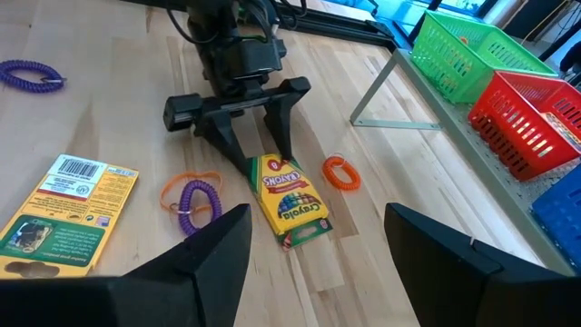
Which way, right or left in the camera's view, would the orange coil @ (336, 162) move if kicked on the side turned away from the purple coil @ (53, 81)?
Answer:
Left.
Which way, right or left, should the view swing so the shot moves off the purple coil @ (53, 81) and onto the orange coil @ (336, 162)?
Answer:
Right.
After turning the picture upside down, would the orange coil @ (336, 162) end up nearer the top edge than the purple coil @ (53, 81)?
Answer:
Yes.
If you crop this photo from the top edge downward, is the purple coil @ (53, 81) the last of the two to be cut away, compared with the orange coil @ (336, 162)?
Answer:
No.
